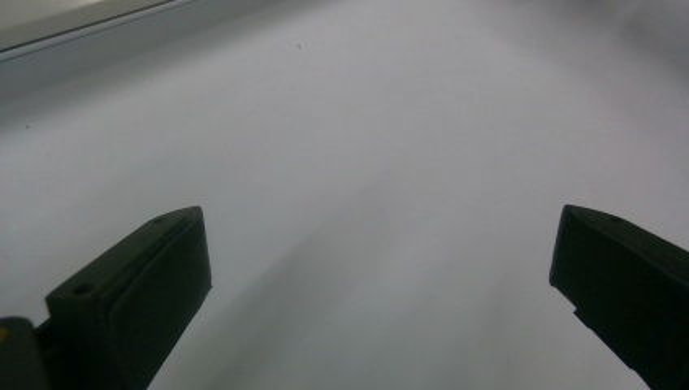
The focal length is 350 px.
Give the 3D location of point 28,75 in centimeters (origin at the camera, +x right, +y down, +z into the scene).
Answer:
(-14.5, -5.5, 16.0)

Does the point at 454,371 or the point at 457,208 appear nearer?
the point at 454,371

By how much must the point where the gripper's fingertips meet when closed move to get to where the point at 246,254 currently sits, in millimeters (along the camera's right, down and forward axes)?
(-50, 17, 32)

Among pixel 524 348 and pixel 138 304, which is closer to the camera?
pixel 138 304

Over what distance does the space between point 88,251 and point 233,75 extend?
0.348 feet

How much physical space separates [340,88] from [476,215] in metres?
0.100

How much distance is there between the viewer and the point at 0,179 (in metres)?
0.138

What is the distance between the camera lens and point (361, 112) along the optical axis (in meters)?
0.192

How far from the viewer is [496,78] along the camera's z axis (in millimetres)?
229

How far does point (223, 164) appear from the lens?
16.1 centimetres

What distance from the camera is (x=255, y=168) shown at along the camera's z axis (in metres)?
0.164

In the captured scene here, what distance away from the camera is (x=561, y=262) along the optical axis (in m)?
0.085

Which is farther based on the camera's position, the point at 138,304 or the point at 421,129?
the point at 421,129

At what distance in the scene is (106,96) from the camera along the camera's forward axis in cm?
16.4

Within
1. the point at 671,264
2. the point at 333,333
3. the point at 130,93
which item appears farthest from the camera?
the point at 130,93

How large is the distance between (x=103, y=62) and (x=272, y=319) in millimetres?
149

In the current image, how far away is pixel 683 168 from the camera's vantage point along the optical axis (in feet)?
0.758

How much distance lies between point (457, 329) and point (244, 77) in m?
0.161

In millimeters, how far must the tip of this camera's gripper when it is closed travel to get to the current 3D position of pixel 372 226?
51

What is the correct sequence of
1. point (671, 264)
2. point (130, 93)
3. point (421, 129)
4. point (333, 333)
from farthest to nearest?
1. point (421, 129)
2. point (130, 93)
3. point (333, 333)
4. point (671, 264)

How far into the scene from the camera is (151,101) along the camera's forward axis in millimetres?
168

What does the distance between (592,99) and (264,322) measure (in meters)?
0.255

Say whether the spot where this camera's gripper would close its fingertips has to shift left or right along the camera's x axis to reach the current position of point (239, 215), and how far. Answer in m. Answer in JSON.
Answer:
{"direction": "left", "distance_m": 0.055}

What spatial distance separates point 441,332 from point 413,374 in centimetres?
2.1

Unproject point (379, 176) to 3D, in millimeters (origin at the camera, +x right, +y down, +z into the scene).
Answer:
(17, -9, 177)

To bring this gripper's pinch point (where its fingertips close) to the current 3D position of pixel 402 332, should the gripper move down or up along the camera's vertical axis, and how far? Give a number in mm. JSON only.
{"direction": "down", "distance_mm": 49}

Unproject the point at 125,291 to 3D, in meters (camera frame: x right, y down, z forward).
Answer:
(-0.038, 0.017, 0.060)
